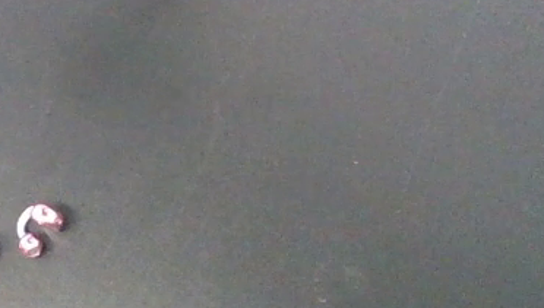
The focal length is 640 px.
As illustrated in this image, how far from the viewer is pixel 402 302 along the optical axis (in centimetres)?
30.0

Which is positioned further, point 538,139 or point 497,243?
point 538,139

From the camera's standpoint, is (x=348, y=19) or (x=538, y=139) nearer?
(x=538, y=139)

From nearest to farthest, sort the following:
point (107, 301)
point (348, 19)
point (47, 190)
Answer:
point (107, 301) → point (47, 190) → point (348, 19)

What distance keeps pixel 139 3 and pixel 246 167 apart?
0.137 m

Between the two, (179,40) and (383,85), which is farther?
(179,40)

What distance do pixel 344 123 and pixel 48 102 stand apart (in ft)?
0.556

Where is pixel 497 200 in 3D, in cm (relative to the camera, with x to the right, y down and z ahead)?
(10.1, 2.2, 32.3)

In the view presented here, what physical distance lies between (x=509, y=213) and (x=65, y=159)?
8.82 inches

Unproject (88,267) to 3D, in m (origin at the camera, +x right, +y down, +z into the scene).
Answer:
(-0.093, 0.058, 0.312)

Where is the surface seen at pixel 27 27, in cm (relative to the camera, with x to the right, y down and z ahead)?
(-15.9, -8.4, 39.2)

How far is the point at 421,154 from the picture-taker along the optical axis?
1.102 ft

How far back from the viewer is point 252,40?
376 mm

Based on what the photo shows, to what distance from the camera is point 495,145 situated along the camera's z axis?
33.7cm

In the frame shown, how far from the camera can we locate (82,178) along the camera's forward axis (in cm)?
33.6

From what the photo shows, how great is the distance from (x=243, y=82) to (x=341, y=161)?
72 mm

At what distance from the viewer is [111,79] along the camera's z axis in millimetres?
368

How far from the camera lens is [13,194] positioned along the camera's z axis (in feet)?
1.093

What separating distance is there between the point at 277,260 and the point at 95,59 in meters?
0.167

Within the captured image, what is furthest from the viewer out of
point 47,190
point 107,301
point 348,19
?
point 348,19

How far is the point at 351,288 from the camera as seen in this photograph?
0.998 ft

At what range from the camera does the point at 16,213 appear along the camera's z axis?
328 mm

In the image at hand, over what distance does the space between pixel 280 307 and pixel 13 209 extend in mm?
152
